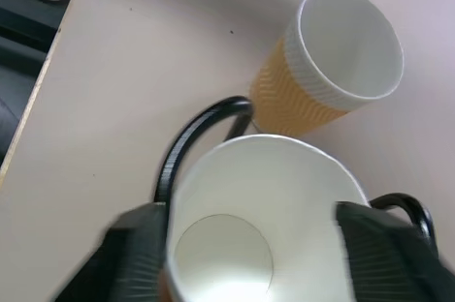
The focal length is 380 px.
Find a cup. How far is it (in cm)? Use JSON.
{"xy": [335, 62], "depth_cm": 24.9}
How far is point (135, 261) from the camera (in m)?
0.075
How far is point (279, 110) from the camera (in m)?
0.236
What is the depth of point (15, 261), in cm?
20.3
